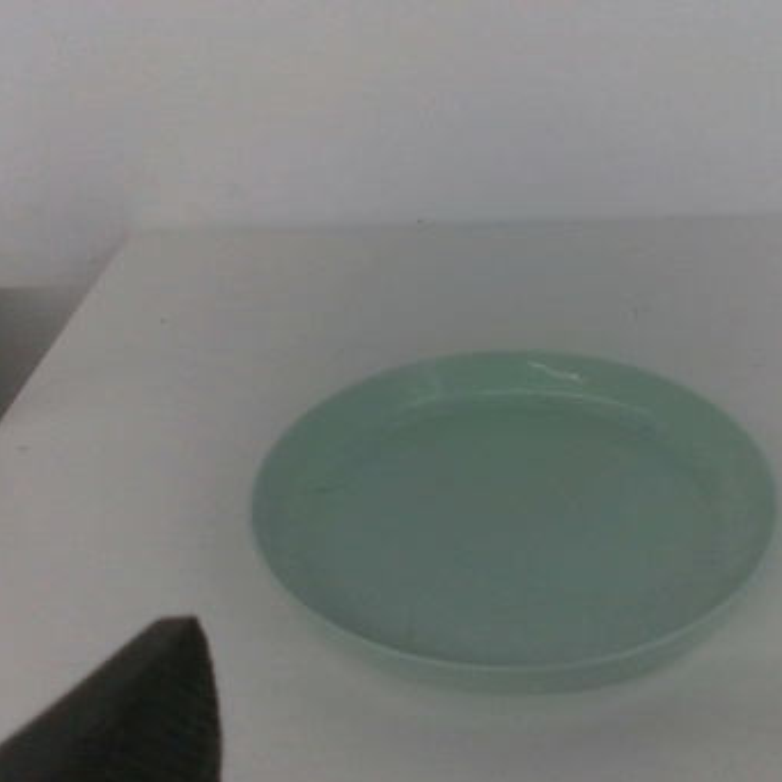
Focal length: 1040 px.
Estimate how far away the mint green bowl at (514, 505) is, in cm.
36.7
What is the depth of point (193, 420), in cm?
44.9
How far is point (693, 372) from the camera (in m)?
0.477
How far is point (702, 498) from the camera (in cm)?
39.1
